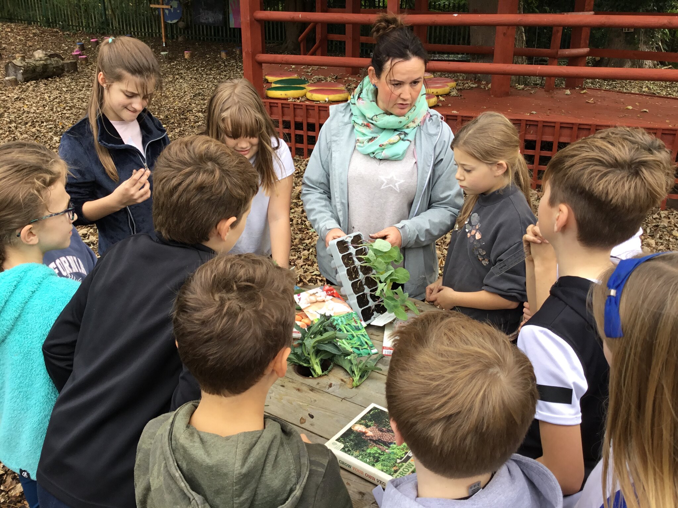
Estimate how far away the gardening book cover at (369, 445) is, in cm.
158.3
